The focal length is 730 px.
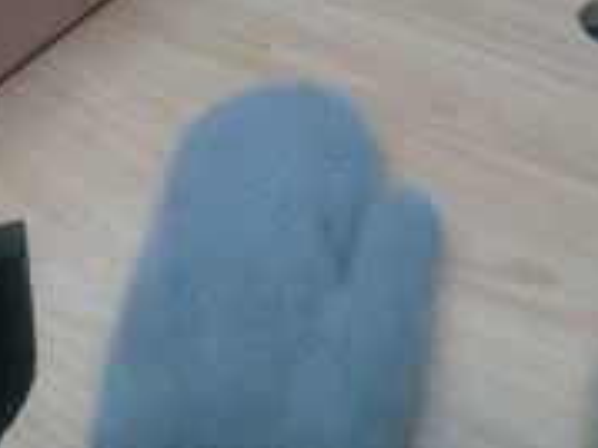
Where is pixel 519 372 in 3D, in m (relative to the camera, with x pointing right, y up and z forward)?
(0.069, -0.047, 0.234)

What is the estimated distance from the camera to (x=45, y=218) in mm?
285

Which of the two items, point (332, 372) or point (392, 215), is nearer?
point (332, 372)

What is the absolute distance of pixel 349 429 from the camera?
0.195 metres

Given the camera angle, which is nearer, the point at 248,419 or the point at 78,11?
the point at 248,419

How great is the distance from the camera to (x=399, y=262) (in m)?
0.237

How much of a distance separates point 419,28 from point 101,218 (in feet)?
0.597

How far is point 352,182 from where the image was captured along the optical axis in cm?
25.5

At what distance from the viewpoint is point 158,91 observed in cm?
33.5

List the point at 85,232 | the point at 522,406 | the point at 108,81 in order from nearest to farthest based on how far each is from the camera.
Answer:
1. the point at 522,406
2. the point at 85,232
3. the point at 108,81

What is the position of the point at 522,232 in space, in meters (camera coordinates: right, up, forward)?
(0.081, -0.003, 0.271)

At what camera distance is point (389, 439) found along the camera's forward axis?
20.0 cm

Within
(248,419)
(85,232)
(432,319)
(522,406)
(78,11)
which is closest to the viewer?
(248,419)

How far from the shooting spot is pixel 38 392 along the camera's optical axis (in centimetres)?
23.4

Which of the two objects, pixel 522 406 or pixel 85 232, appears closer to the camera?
pixel 522 406

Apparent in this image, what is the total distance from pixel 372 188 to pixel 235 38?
14.1cm

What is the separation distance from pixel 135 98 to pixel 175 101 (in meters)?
0.019

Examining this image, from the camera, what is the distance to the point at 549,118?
0.312 metres

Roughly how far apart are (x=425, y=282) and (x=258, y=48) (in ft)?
0.549

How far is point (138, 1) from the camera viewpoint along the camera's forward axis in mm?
386

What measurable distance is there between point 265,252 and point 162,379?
51 millimetres

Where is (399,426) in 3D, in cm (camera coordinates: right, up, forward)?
(2.8, -5.7, 20.5)

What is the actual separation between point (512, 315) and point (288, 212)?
0.083 meters
